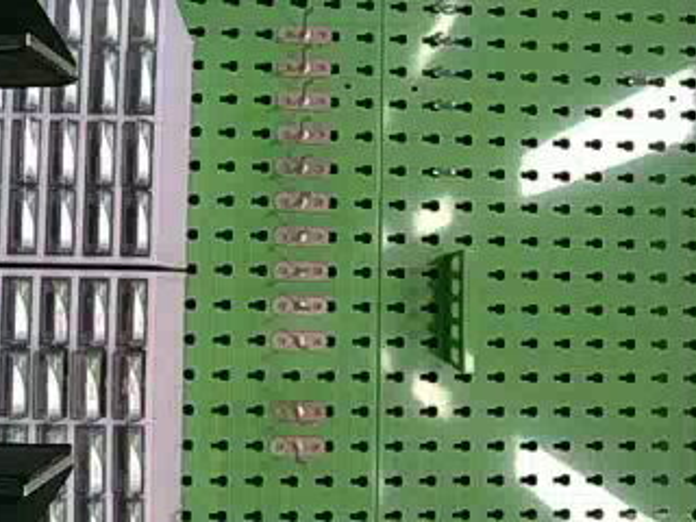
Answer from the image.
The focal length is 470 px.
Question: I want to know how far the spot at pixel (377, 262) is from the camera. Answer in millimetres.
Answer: 684 mm

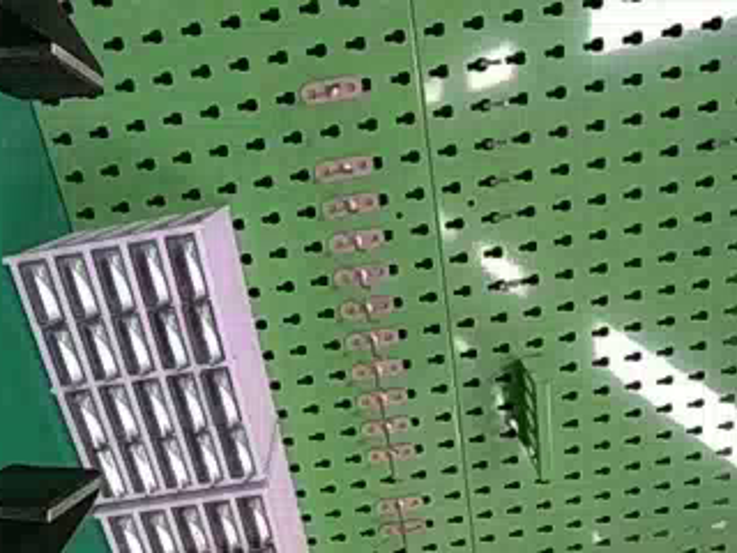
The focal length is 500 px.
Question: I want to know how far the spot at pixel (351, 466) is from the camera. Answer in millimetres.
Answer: 788 mm

